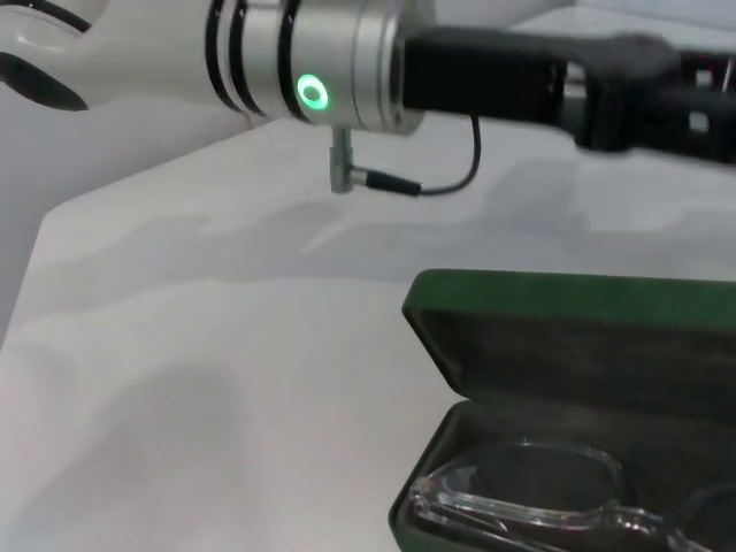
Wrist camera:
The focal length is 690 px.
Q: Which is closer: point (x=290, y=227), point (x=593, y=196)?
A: Point (x=593, y=196) is closer to the camera.
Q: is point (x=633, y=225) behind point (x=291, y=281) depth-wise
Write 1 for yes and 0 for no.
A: 0
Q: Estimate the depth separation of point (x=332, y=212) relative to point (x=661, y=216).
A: Looks like 15.0 centimetres.
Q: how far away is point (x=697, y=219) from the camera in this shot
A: I'd say 40.8 centimetres.
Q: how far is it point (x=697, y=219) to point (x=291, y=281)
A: Close to 26.1 centimetres.
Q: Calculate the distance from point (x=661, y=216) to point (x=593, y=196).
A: Approximately 5.5 centimetres.
